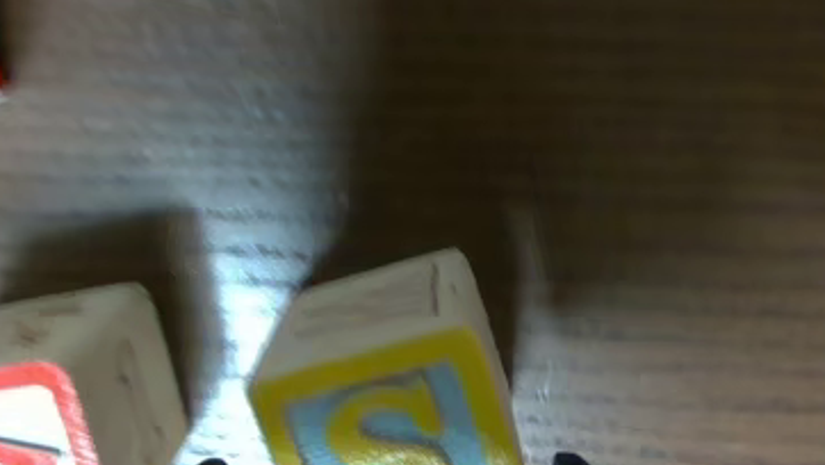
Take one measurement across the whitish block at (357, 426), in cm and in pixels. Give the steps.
Real span ≈ 3.0 cm
Opposite edges: (273, 451), (507, 383)
Span in pixels = √((507 − 273)² + (451 − 383)²) = 244 px
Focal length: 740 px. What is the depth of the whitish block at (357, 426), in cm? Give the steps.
Depth = focal length × real span / span in pixels = 740 × 3.0 / 244 = 9.1 cm
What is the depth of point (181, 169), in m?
0.12
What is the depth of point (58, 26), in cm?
11.0
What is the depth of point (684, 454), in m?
0.12
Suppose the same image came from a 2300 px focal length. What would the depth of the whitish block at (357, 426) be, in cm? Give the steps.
Depth = focal length × real span / span in pixels = 2300 × 3.0 / 244 = 28.3 cm
